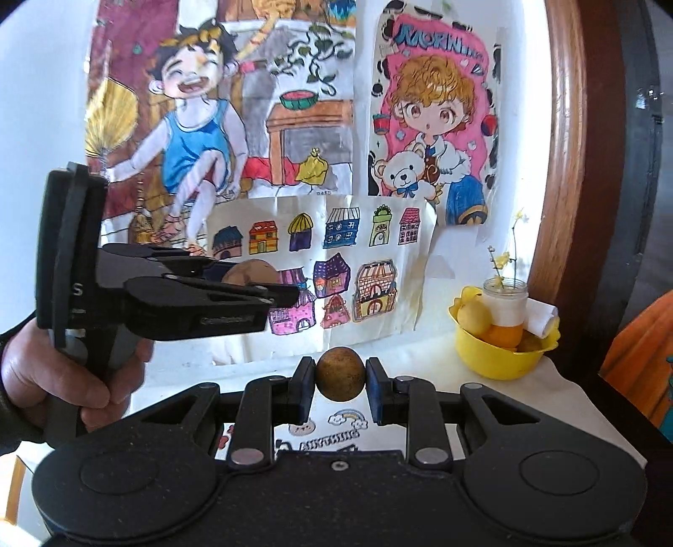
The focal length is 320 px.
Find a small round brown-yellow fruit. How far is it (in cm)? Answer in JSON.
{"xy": [340, 371], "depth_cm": 13.0}
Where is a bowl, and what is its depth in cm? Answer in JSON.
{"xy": [300, 99], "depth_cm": 35.6}
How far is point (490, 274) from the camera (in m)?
0.601
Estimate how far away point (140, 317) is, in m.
0.133
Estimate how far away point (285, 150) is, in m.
0.383
